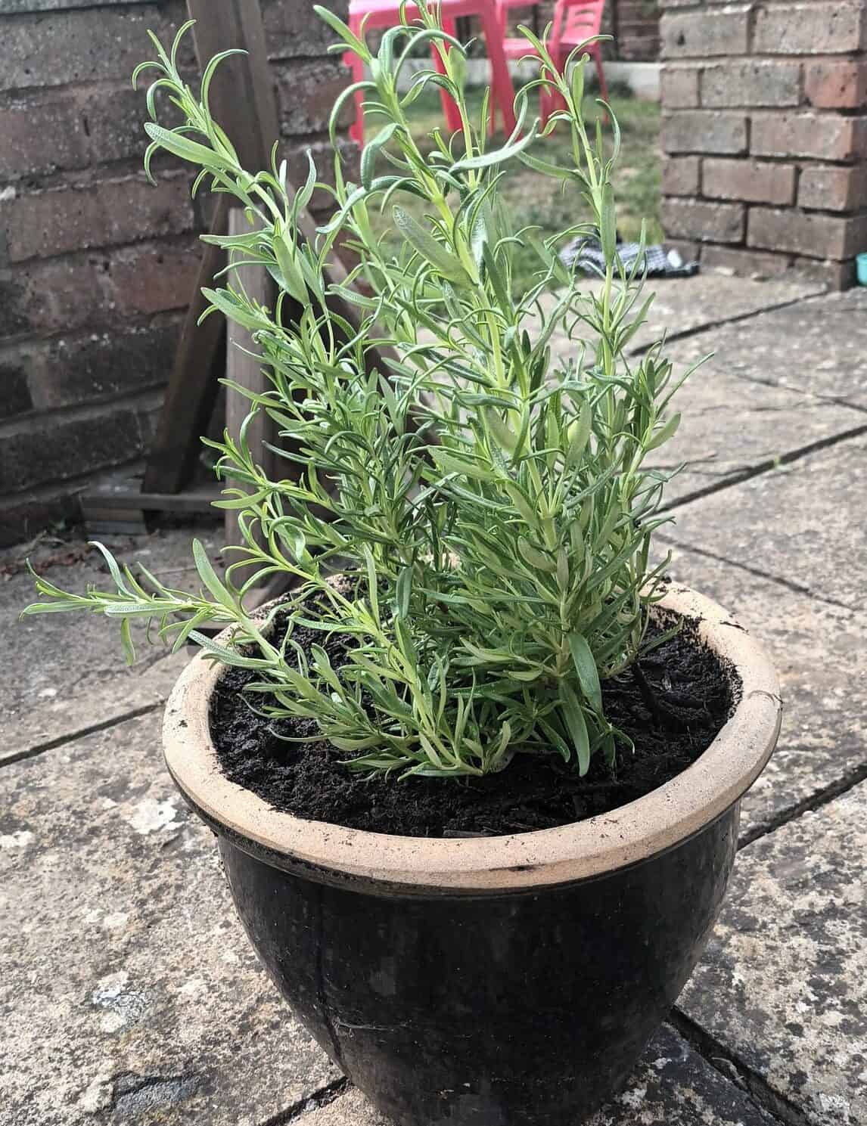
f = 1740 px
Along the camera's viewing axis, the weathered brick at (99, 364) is 1.8 metres out.
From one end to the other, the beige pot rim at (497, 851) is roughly 0.3 metres.
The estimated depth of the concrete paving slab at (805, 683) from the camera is 1.4 metres.
